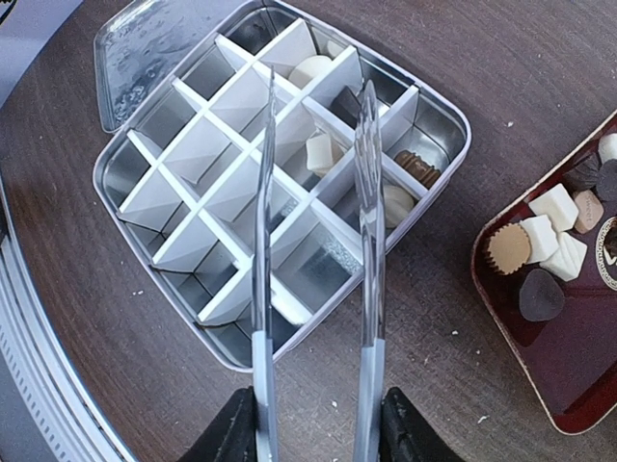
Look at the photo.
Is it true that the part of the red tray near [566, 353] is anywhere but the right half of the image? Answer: no
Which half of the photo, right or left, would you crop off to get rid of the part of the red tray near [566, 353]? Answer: right
